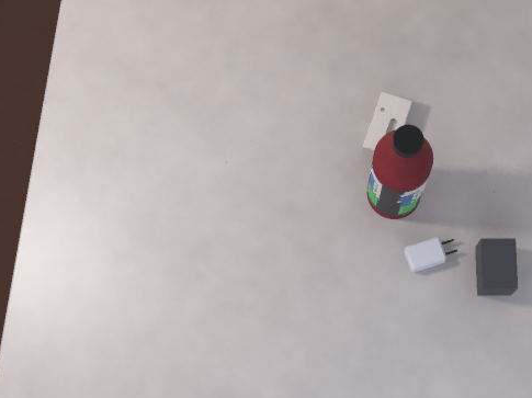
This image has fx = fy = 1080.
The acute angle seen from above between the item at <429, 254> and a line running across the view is 17 deg.
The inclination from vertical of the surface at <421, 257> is 90 deg.
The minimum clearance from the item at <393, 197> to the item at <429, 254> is 3.5 centimetres.
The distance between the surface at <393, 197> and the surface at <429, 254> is 9.5 centimetres.
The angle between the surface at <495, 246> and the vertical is 90 deg.
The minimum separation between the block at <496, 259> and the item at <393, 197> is 8.0 centimetres.
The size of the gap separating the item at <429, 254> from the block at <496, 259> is 2.1 centimetres.
